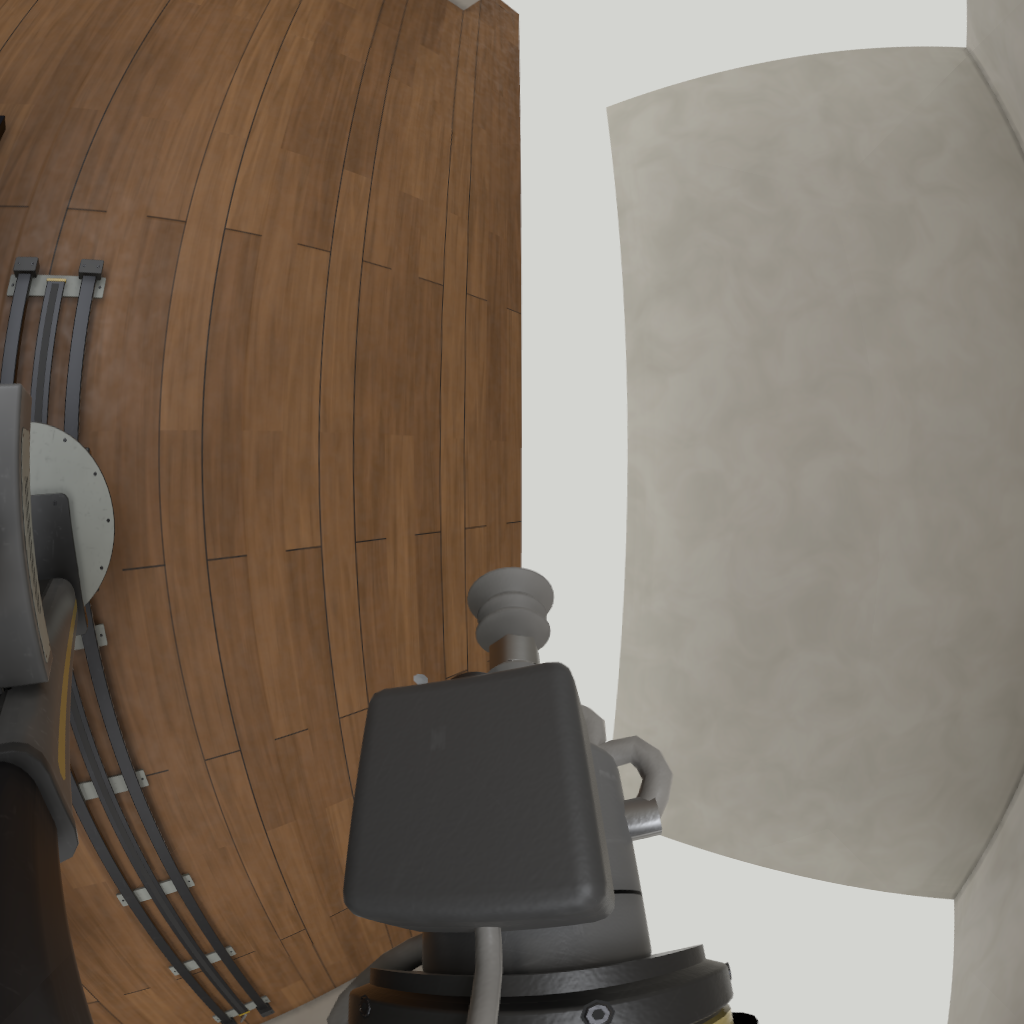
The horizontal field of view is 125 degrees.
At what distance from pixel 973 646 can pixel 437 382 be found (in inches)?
121.23

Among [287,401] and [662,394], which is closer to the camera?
[287,401]

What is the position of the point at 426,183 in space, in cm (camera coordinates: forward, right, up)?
(160.4, -35.8, 137.5)

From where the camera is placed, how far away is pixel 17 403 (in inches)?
9.77

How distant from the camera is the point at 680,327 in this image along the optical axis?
2.675 meters

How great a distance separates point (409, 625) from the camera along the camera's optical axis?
5.663 ft

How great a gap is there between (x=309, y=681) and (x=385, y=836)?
5.245 ft

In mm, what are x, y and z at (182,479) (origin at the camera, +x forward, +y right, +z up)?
(1071, -910, 90)

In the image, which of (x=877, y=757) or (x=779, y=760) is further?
(x=779, y=760)

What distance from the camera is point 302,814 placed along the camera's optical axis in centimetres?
134.6

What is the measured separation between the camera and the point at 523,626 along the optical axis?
0.385ft

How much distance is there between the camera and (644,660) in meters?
3.004

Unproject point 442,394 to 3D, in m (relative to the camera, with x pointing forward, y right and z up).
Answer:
(1.786, -0.273, 0.461)

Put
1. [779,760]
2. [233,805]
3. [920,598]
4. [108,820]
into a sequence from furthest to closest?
1. [779,760]
2. [920,598]
3. [233,805]
4. [108,820]

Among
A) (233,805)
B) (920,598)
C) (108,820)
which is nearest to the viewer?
(108,820)

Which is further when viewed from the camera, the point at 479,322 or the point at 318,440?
the point at 479,322

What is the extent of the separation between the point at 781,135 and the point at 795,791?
426.9 cm

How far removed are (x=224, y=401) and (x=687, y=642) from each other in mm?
2810

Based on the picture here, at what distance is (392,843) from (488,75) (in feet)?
9.835

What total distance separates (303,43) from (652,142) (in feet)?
8.391

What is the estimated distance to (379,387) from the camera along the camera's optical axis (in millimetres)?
1562

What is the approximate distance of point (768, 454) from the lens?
239.9 cm

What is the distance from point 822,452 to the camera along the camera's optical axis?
7.174 feet
